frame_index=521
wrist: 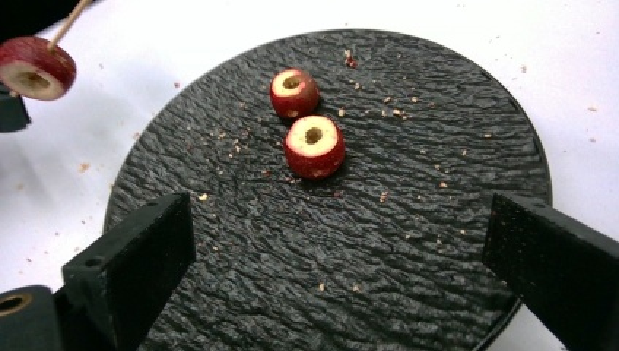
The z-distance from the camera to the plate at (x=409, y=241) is 13.3 centimeters.
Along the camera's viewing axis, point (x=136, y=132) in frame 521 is 23.3 centimeters out.
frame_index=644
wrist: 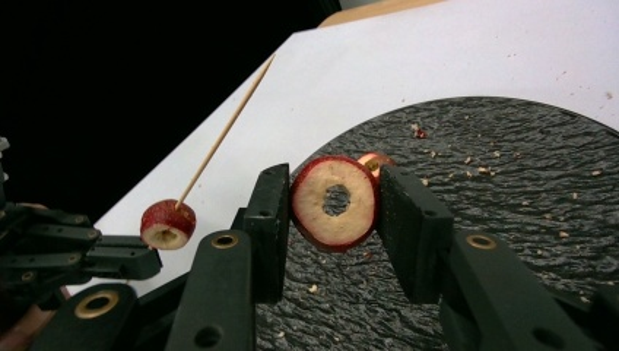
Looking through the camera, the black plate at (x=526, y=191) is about 15.2 centimeters away.
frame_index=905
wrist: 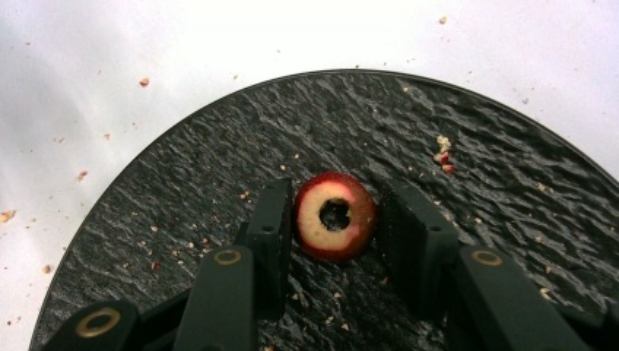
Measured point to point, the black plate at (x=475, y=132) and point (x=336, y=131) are 4.7 centimeters apart.
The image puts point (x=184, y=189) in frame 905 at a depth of 12.2 centimeters.
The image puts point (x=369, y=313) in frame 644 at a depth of 15.5 centimeters.
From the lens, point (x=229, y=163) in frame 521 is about 18.2 centimeters away.
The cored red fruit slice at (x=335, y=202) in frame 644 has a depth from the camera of 21.5 centimeters.
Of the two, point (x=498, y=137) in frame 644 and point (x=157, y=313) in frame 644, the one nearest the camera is point (x=157, y=313) in frame 644.
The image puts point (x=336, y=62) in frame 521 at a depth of 20.2 centimeters.
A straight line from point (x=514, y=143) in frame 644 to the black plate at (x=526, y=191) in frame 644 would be 3.0 centimeters long.
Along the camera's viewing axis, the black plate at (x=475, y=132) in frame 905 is 10.7 centimeters out.
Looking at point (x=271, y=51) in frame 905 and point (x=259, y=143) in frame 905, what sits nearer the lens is point (x=259, y=143) in frame 905.
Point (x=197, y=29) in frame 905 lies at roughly 16.0 centimeters from the camera.
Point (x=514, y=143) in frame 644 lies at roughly 16.9 centimeters from the camera.
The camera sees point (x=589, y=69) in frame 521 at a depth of 17.6 centimeters.
